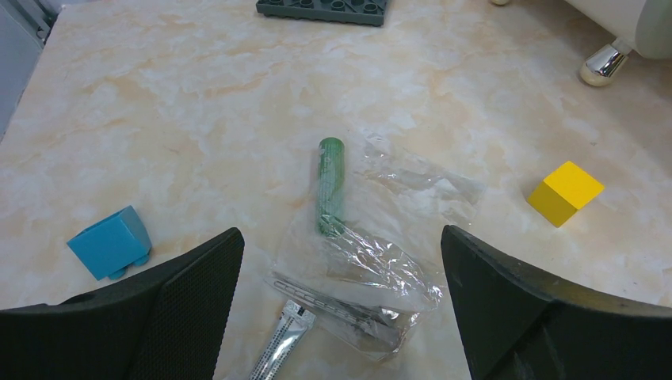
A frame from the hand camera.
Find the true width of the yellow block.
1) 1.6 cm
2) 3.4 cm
2)
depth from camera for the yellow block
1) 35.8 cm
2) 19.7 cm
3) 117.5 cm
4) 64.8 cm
2)
